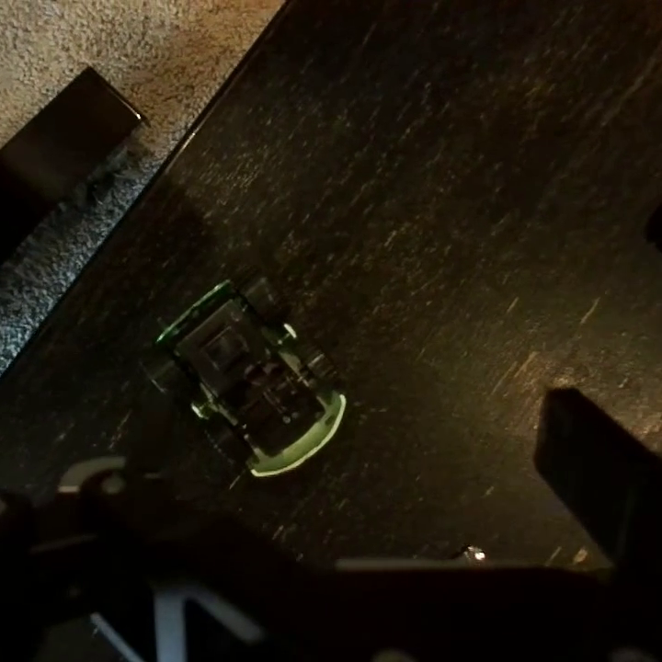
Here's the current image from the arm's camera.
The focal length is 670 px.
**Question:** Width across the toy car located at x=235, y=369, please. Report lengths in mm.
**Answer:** ~59 millimetres

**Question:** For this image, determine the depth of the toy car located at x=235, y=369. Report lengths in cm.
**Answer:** ~31.6 centimetres

